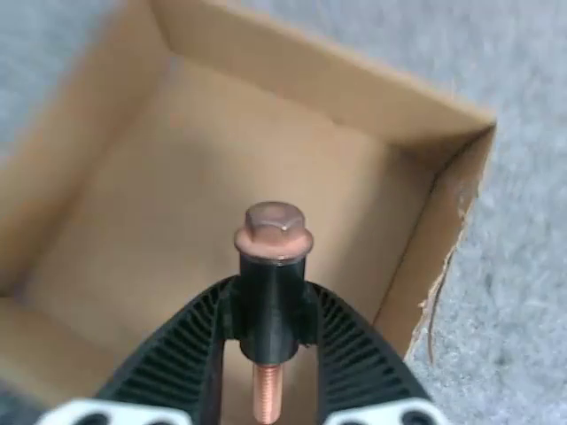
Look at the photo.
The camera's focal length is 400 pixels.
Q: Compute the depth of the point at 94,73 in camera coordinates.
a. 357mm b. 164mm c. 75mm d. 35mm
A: b.
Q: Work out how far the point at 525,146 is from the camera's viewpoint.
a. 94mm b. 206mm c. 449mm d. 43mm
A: b.
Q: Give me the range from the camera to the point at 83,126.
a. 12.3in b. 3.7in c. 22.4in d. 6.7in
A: d.
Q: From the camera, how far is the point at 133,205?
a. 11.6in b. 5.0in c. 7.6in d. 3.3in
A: c.
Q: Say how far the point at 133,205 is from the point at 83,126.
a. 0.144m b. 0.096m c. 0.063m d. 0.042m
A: d.
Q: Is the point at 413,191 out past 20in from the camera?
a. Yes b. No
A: b.
